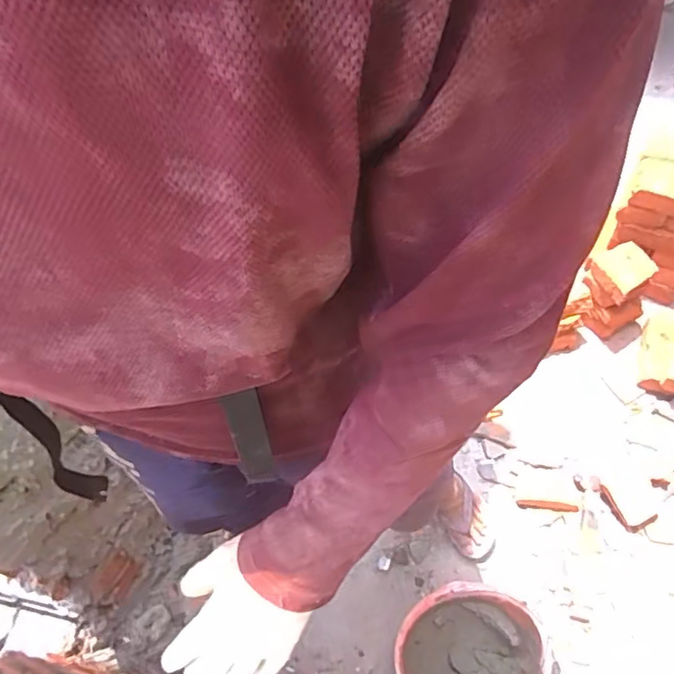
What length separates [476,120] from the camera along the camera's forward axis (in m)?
0.193

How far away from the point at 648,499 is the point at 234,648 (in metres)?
1.012

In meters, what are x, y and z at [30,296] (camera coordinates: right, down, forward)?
(-0.124, -0.014, 0.248)

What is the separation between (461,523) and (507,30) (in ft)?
3.470

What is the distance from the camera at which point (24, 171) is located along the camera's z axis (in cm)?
19.4

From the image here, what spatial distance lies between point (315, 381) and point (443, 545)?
0.865 metres

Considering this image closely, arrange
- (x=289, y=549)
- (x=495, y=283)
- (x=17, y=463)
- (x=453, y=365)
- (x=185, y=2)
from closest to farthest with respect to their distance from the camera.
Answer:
(x=185, y=2) → (x=495, y=283) → (x=453, y=365) → (x=289, y=549) → (x=17, y=463)

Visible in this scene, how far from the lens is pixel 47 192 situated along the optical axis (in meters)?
0.200

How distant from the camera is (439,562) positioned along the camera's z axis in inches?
43.84

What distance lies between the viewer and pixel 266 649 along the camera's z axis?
44.9cm

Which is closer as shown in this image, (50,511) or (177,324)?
(177,324)

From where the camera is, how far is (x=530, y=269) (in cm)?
25.5

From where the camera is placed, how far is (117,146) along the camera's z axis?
0.602 feet

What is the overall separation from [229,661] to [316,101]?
44.6 centimetres

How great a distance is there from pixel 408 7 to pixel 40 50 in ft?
0.314

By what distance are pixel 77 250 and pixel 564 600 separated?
1.123m

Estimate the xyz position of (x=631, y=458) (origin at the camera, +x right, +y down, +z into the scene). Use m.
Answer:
(0.662, 0.277, 1.195)

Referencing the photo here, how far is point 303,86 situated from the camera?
17.4cm

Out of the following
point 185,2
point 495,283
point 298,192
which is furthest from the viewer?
point 495,283

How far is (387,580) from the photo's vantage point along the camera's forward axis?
1105 mm

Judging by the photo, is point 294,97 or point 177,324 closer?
point 294,97

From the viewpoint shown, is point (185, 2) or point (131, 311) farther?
point (131, 311)

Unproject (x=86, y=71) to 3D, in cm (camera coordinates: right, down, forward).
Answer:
(-6.5, -6.8, 16.8)
